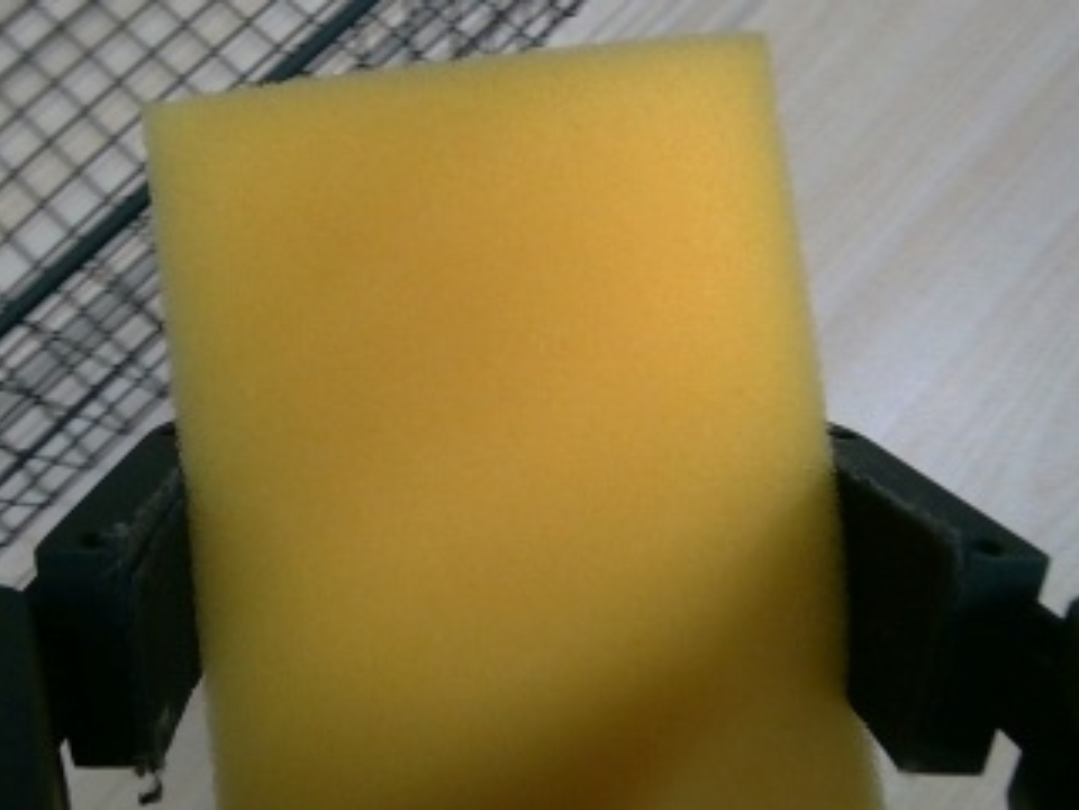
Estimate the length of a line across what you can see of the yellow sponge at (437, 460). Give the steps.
Physical size ≈ 6.8 cm
Edge pixels: (190, 488), (820, 418)
Size in pixels = √((820 - 190)² + (488 - 418)²) = 634 px
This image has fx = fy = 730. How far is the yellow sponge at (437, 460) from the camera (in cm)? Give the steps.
Distance from the camera = focal length · physical size / size in pixels = 730 · 6.8 / 634 = 7.8 cm
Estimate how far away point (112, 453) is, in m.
0.193
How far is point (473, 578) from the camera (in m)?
0.073
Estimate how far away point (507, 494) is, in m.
0.073
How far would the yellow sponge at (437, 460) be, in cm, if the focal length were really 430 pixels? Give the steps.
Distance from the camera = focal length · physical size / size in pixels = 430 · 6.8 / 634 = 4.6 cm
